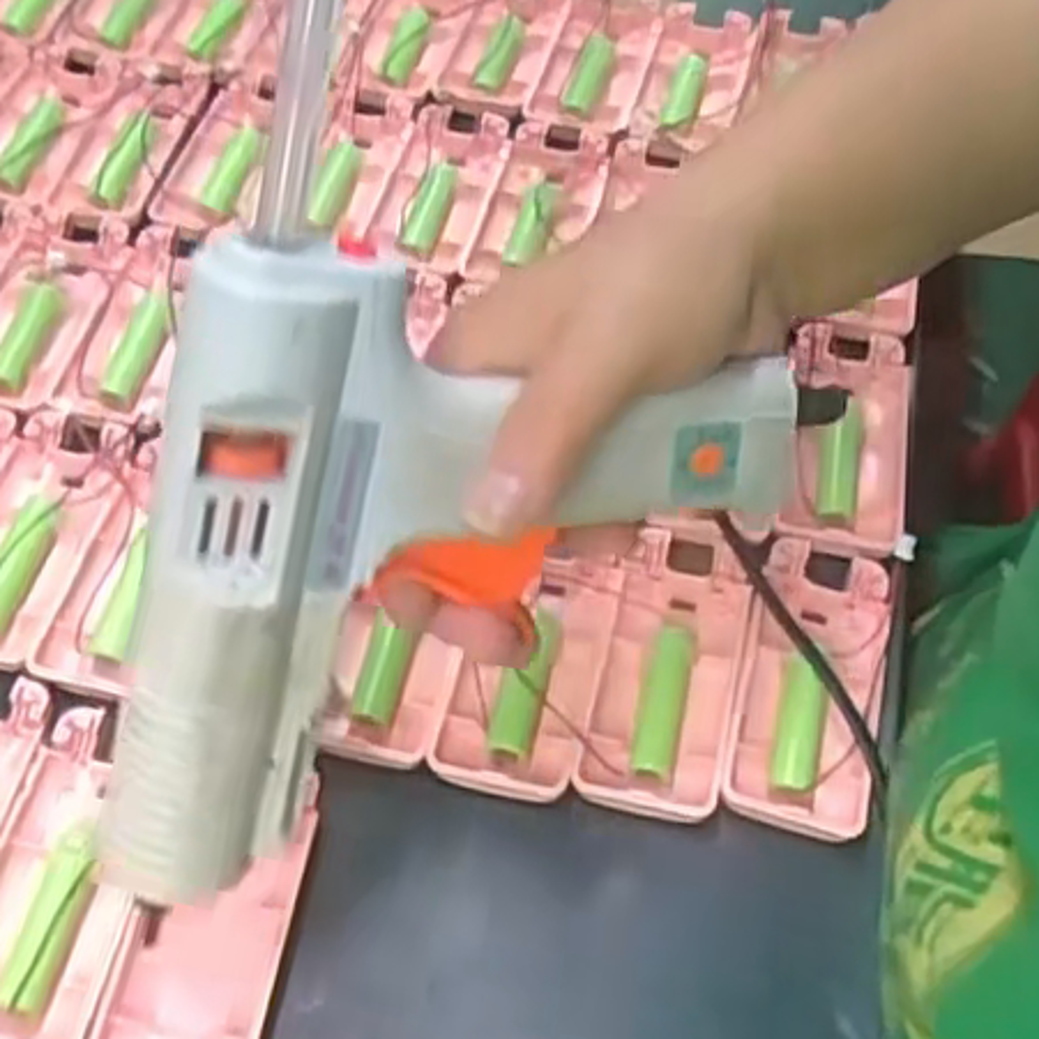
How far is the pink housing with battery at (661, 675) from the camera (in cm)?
43.3
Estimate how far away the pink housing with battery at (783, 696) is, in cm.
42.8
